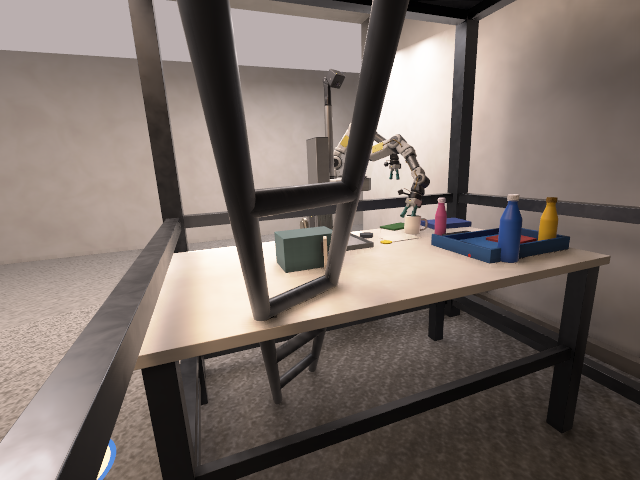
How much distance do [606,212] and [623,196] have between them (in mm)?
438

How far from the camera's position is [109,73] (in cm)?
414.0

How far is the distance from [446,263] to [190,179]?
446.4 cm

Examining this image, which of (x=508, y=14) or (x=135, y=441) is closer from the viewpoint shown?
(x=135, y=441)

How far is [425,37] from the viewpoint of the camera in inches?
107.65

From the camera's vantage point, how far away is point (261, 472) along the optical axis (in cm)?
115.7

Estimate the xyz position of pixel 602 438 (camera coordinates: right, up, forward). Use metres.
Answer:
(1.113, -0.782, 1.236)

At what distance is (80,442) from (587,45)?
2.420m

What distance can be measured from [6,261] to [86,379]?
547.1cm

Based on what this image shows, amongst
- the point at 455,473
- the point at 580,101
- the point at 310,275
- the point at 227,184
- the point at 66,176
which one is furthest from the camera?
the point at 66,176

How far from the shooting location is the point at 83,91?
408.4 cm

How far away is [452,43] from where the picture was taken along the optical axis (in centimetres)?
246.6

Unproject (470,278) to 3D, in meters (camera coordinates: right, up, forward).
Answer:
(0.455, -0.117, 0.950)

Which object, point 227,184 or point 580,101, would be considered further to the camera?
point 580,101

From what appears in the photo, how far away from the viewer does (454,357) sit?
1785 millimetres

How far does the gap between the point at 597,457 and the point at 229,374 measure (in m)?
1.623

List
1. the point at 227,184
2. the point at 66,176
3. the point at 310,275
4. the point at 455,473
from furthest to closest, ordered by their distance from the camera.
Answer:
the point at 66,176
the point at 455,473
the point at 310,275
the point at 227,184

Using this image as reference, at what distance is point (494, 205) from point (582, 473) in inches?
48.84

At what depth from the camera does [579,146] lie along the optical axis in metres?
1.728

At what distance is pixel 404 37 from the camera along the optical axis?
299.5 centimetres

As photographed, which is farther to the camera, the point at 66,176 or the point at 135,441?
the point at 66,176

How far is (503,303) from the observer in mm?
2246

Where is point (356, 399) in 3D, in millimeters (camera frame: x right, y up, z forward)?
(174, -761, 1497)
